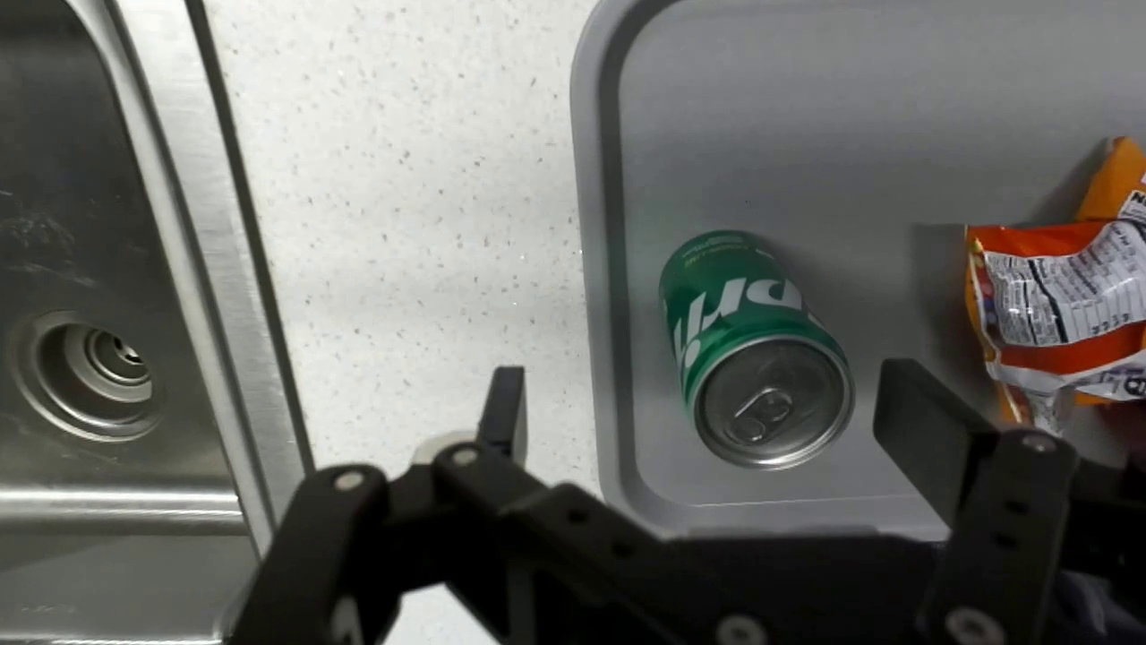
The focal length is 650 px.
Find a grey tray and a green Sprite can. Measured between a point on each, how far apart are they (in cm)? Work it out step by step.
Grey tray: pixel (849, 126), depth ≈ 28.0 cm
Green Sprite can: pixel (762, 365), depth ≈ 21.4 cm
Offset in the image plane ≈ 11.2 cm
Depth offset = 28.0 - 21.4 = 6.6 cm
Total distance = √(offset in the image plane² + depth offset²) = √(11.2² + 6.6²) = 13.0 cm
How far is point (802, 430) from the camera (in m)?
0.23
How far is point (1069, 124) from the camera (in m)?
0.28
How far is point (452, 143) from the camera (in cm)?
28.7
